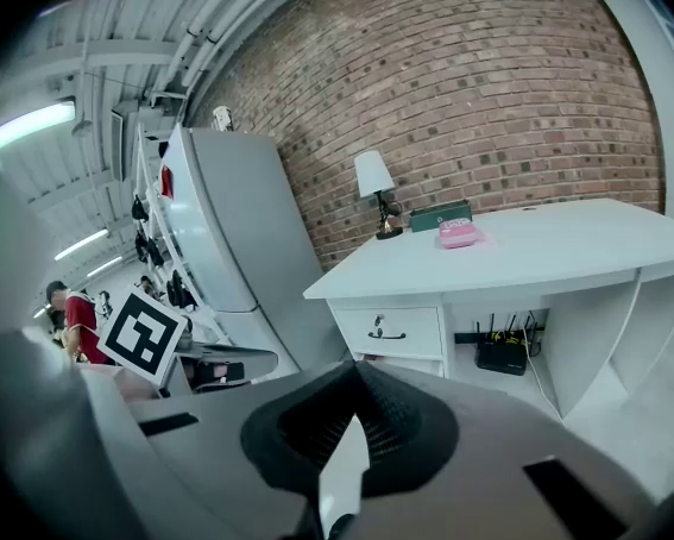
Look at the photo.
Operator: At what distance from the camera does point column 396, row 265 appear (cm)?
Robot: roughly 48.5cm
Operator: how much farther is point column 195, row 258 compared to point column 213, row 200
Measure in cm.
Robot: roughly 18.8cm
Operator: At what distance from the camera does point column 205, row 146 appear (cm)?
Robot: roughly 63.1cm
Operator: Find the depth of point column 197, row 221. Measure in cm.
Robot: roughly 67.8cm
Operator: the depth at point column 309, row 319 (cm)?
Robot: roughly 107.6cm
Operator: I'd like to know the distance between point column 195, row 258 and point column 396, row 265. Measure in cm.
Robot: roughly 102.1cm
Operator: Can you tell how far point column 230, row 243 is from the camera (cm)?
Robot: roughly 72.4cm
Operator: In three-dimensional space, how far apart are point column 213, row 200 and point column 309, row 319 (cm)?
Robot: roughly 81.0cm
